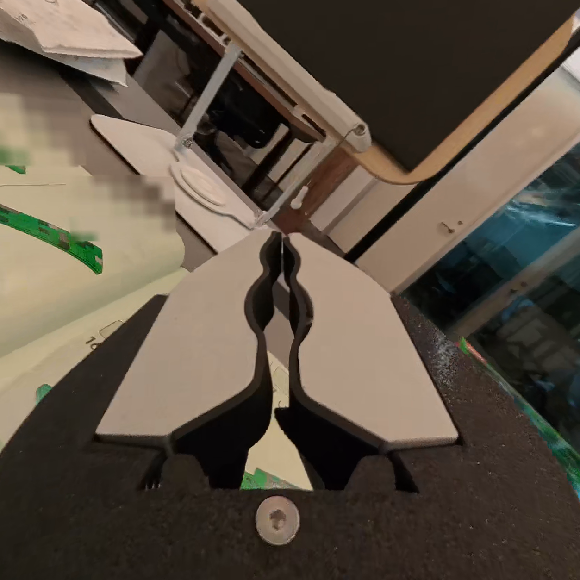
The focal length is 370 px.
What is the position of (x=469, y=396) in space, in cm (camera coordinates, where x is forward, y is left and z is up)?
(7.3, -3.3, -2.0)

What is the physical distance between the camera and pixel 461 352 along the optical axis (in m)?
0.082

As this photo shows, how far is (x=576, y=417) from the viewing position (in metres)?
2.981

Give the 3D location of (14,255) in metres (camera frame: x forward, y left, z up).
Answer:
(0.168, 0.128, 0.016)

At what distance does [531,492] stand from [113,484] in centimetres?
6.3

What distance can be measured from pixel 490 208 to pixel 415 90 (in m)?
3.571

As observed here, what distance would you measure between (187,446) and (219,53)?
1.848 m

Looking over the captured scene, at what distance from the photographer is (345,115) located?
0.323m

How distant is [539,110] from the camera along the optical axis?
310.5 cm

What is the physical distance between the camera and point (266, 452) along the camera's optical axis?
219 millimetres

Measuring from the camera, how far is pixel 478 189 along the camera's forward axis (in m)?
3.403

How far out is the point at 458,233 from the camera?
3553mm

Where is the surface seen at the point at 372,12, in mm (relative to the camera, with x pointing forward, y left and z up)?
(332, -76, 260)

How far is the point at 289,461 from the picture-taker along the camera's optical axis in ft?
0.750

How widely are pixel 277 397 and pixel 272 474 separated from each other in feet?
0.187

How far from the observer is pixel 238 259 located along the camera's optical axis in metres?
0.108
